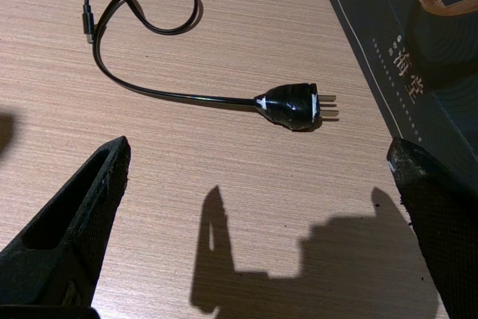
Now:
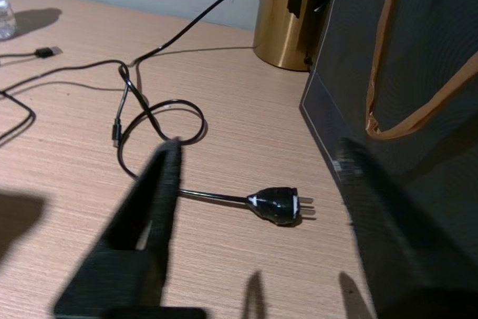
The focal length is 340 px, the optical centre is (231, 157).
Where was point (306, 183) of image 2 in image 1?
[327, 75]
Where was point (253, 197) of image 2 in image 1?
[262, 98]
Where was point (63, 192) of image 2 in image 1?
[34, 105]
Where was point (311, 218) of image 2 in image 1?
[333, 119]
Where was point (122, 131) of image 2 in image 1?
[95, 21]
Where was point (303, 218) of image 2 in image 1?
[323, 120]
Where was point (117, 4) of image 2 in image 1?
out of view
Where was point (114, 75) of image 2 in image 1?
out of view
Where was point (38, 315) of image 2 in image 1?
hidden
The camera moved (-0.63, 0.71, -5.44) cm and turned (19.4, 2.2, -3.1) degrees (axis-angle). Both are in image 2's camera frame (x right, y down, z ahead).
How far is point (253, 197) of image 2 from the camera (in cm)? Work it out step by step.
Same point in image 1: (262, 98)
Lens distortion: small
With the camera's turn undone = (262, 98) rotated by (-19.4, -2.2, 3.1) degrees = (249, 216)
Disparity in y = 216 − 197 = 19 px
Pixels from centre = 216 − 157 = 59 px
Depth = (focal length × move down − pixels from centre × move ahead) / disparity = (340 × 0.71 − 59 × (-5.44)) / 19 = (241.4 − (-320.96)) / 19 = 562.36 / 19 = 29.6 cm
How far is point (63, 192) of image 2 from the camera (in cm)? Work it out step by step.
Same point in image 1: (34, 105)
Lens distortion: small
With the camera's turn undone = (34, 105) rotated by (-19.4, -2.2, 3.1) degrees = (16, 210)
Disparity in x = 16 − 63 = -47 px
Pixels from centre = 16 − 231 = -215 px
Depth = (focal length × move right − pixels from centre × move ahead) / disparity = (340 × (-0.63) − (-215) × (-5.44)) / (-47) = (-214.2 − 1169.6) / (-47) = -1383.8 / (-47) = 29.4 cm
